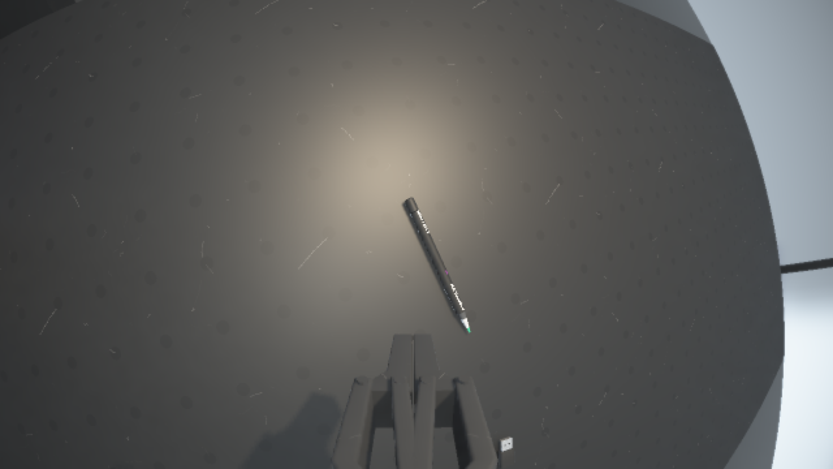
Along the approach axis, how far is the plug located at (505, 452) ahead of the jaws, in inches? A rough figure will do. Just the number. 3
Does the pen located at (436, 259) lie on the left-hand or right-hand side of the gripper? right
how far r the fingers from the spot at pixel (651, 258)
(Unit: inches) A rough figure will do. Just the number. 16
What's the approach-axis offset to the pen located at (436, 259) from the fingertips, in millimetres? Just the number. 130
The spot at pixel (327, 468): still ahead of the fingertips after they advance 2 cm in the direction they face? yes
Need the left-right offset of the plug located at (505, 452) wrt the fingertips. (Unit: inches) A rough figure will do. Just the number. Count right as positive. +4
